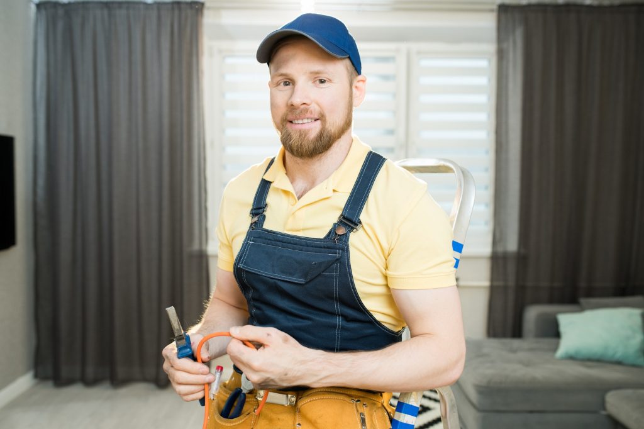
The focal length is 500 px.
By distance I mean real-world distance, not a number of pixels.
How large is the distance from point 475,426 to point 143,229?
237 centimetres

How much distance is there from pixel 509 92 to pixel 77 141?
117 inches

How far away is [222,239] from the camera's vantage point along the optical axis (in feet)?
4.27

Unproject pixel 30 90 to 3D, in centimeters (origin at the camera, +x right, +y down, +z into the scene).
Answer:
(-195, -83, 332)

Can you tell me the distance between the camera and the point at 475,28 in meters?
3.53

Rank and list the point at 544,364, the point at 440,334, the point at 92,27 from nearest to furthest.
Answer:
the point at 440,334, the point at 544,364, the point at 92,27

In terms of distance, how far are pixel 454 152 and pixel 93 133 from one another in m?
2.57

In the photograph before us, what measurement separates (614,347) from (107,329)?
3.18m

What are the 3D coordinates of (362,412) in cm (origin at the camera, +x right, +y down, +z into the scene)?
(9, 42, 107)

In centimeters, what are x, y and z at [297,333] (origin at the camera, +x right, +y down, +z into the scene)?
(-5, 26, 109)

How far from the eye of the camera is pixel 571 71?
3484 mm

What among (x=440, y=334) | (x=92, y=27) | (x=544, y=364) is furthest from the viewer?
(x=92, y=27)

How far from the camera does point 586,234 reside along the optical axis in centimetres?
355

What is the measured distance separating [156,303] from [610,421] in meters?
2.78

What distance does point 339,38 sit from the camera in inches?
43.8

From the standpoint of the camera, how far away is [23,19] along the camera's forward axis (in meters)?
3.24

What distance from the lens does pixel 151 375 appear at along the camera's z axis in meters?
3.41

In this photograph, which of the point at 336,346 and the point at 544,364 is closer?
the point at 336,346

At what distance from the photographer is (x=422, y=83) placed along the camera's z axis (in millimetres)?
3709

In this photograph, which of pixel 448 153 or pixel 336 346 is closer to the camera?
pixel 336 346

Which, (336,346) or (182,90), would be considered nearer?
(336,346)

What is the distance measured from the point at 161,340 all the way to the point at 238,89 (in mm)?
1863

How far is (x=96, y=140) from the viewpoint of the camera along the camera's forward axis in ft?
11.0
